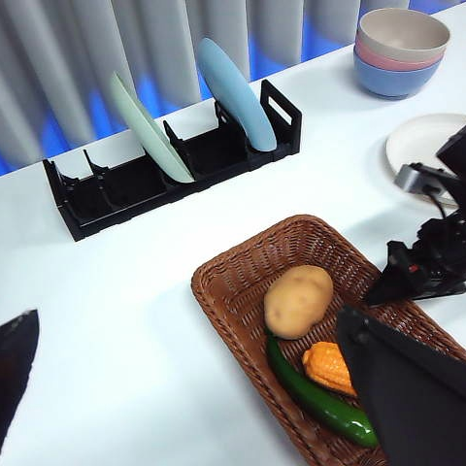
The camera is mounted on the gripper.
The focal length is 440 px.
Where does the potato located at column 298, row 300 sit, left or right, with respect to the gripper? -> Right
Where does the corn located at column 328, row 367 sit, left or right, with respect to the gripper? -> Right
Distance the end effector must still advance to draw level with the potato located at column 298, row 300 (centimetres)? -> 34.0 cm
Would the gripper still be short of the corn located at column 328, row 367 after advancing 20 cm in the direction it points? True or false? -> True
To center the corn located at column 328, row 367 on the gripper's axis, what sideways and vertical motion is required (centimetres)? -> Right 14.5 cm, down 22.2 cm
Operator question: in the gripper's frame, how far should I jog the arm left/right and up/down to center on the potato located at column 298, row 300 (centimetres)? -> Right 12.7 cm, down 18.1 cm
